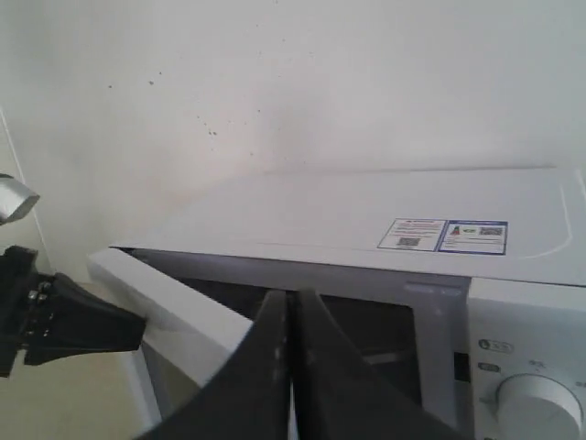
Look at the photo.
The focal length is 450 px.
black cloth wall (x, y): black cloth wall not visible
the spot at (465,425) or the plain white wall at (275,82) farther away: plain white wall at (275,82)
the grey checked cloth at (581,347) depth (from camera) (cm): not visible
